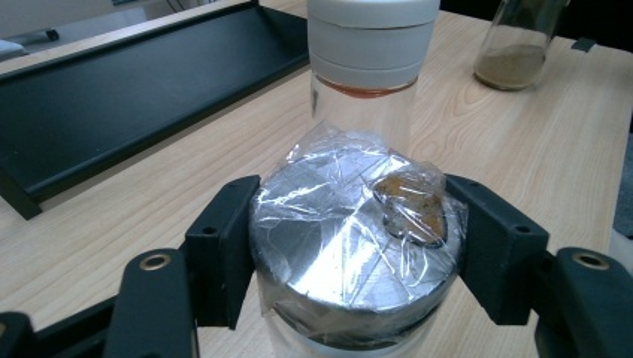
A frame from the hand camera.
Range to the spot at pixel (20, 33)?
I'd estimate 1.134 m.
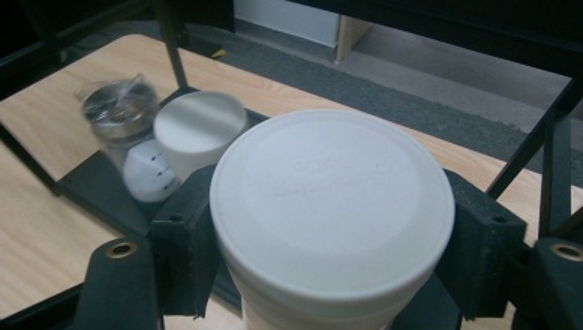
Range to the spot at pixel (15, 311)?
I'd estimate 0.281 m.
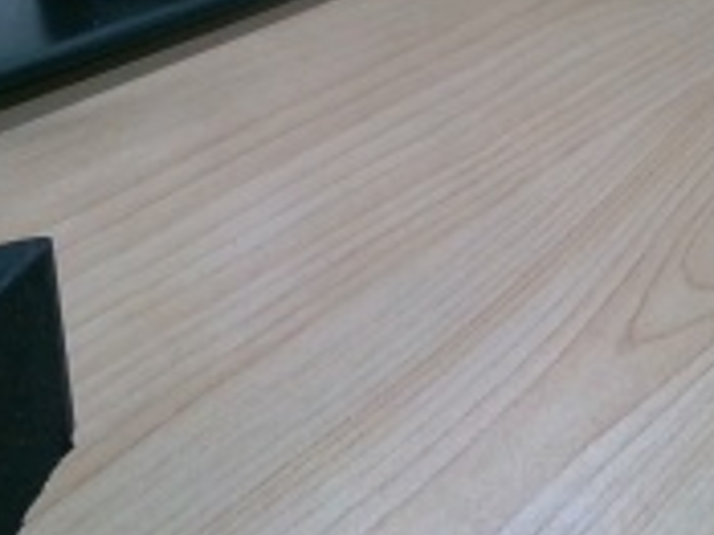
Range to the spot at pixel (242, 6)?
I'd estimate 0.340 m.
